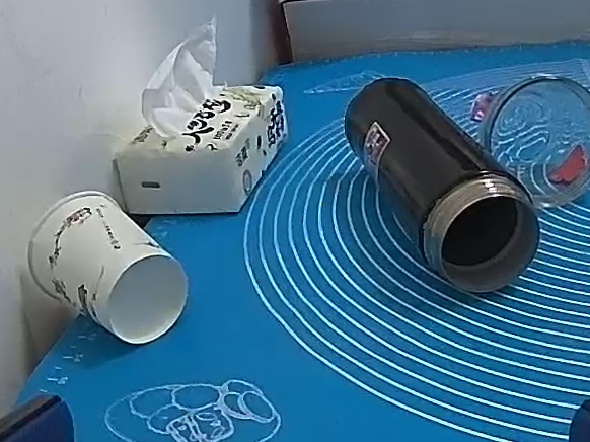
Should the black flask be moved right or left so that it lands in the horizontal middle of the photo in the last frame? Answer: left
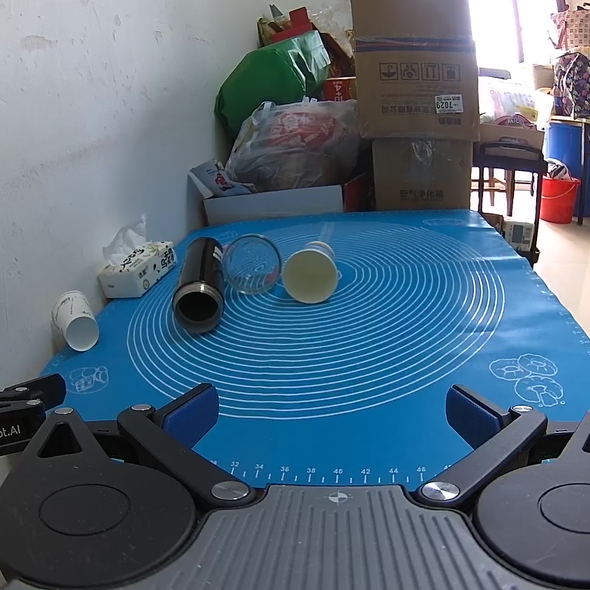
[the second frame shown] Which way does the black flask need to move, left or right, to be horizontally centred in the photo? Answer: right
